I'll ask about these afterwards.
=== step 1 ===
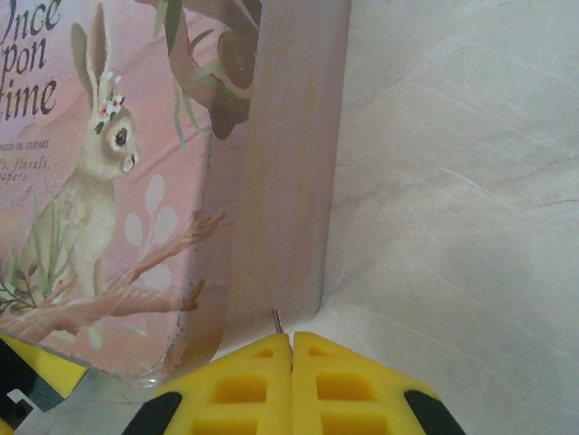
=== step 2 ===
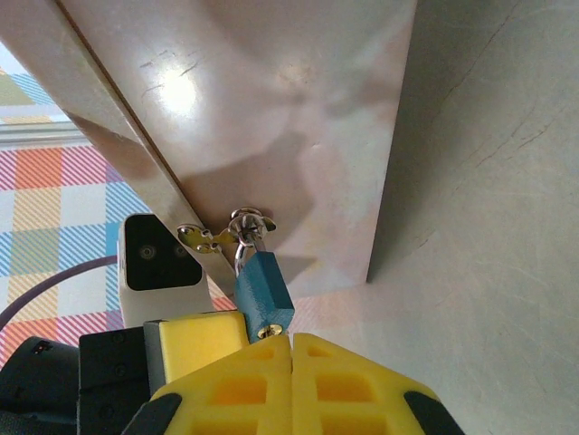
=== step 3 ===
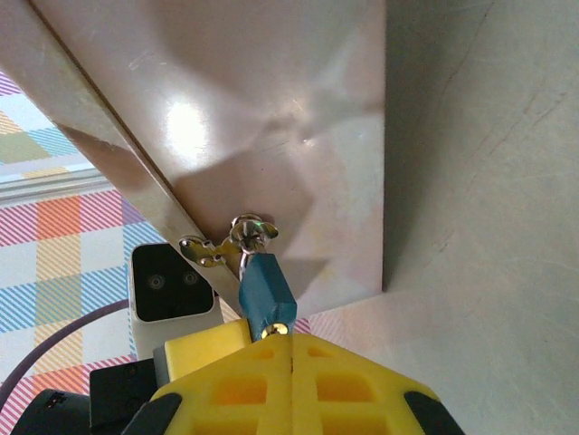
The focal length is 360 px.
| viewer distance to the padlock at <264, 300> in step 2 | 11 centimeters |
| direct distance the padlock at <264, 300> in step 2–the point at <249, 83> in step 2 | 6 centimeters |
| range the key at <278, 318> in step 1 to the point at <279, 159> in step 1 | 5 centimeters |
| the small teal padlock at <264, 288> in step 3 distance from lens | 10 centimeters |
